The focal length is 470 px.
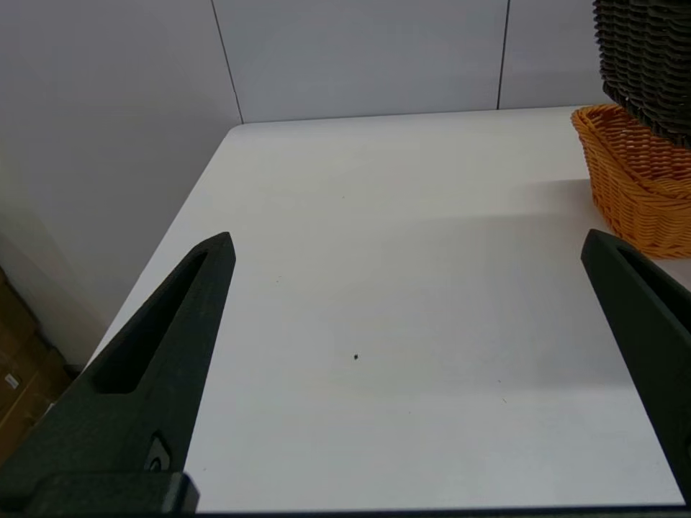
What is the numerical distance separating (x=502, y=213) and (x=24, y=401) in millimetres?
1040

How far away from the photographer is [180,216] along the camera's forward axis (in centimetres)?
54.0

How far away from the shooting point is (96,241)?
34.04 inches

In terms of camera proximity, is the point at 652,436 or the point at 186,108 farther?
the point at 186,108

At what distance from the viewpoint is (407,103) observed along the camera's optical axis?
2.257 ft

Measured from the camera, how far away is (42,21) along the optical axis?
2.085 ft

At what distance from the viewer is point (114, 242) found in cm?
86.3

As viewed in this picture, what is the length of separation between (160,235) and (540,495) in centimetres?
74.8

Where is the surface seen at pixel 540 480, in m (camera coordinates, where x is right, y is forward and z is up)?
(0.121, 0.276, -0.137)

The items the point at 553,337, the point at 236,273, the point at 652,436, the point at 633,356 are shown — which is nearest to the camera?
the point at 633,356

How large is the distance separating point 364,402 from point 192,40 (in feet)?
1.798

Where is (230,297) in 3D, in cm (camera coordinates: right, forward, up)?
(-10.2, 42.7, -3.5)

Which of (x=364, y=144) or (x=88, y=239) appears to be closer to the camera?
(x=364, y=144)

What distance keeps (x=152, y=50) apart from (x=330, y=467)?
1.974ft

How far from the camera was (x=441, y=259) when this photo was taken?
1.455 feet

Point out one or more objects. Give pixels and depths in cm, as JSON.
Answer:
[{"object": "table", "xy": [374, 288], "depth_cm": 42.2}]

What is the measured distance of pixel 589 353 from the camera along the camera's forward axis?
344 mm

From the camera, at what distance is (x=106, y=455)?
0.065 meters
